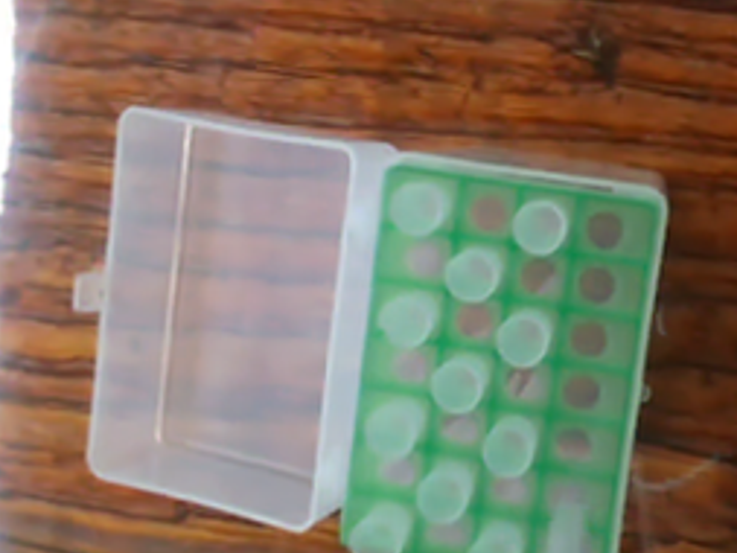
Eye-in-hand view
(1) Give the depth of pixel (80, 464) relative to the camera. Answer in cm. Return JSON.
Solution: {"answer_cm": 59.0}
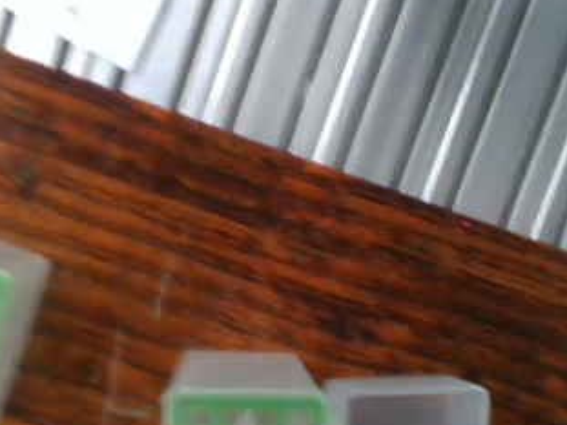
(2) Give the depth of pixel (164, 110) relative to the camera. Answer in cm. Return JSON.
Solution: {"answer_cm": 55.7}
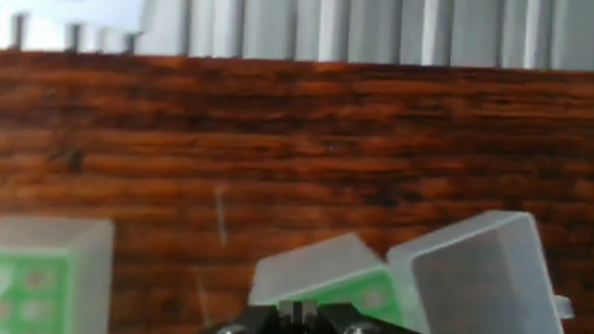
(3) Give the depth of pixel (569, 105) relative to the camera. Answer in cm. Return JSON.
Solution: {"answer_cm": 52.3}
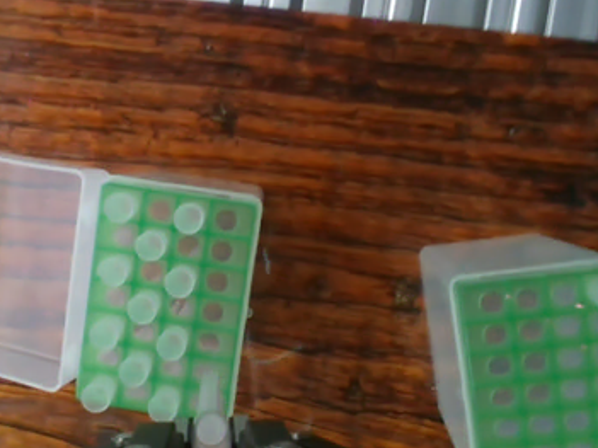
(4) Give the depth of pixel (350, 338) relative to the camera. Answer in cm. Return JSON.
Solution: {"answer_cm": 54.7}
